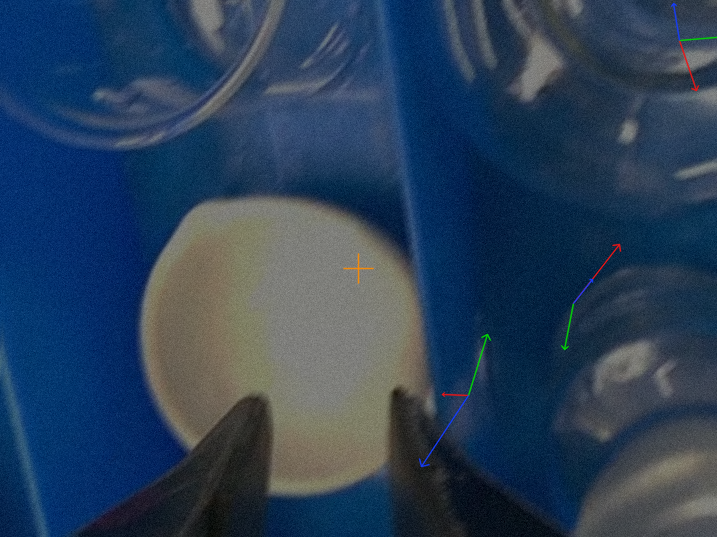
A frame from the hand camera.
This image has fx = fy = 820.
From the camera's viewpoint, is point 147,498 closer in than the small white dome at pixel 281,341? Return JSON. {"result": true}
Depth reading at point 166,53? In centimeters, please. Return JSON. {"result_cm": 18.5}
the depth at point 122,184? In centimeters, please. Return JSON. {"result_cm": 19.4}
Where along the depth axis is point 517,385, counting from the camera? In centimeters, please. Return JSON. {"result_cm": 18.5}
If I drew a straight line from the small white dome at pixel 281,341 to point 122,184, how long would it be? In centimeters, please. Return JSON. {"result_cm": 5.7}
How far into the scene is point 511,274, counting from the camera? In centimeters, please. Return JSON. {"result_cm": 17.9}
